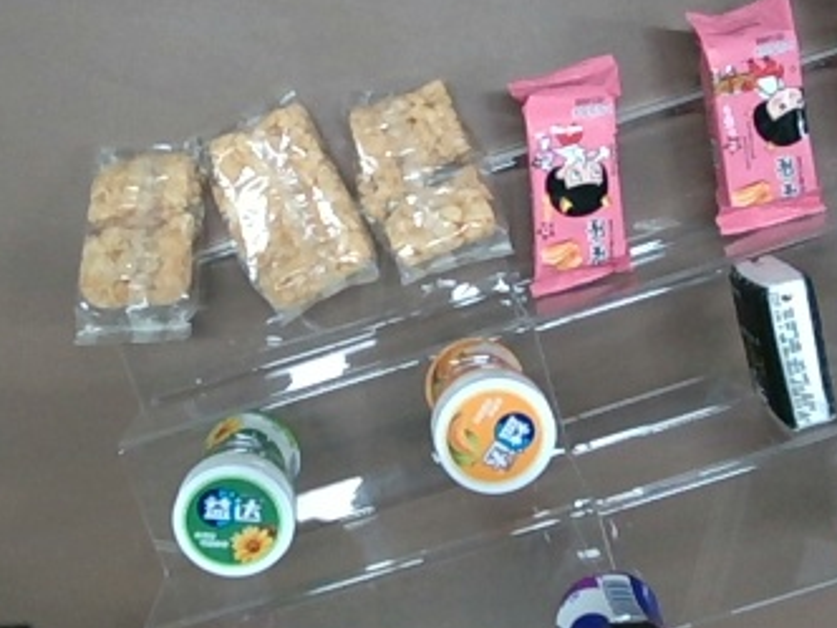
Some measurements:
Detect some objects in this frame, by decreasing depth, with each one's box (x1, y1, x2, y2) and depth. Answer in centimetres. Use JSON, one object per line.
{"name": "wrapped cracker pack", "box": [76, 144, 204, 343], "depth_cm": 54.5}
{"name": "wrapped cracker pack", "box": [207, 96, 378, 320], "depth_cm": 54.2}
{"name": "wrapped cracker pack", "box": [348, 81, 512, 282], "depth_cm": 53.6}
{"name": "pink snack packet", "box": [509, 55, 630, 295], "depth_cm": 51.0}
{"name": "orange and white bottle", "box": [426, 338, 557, 494], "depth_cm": 43.3}

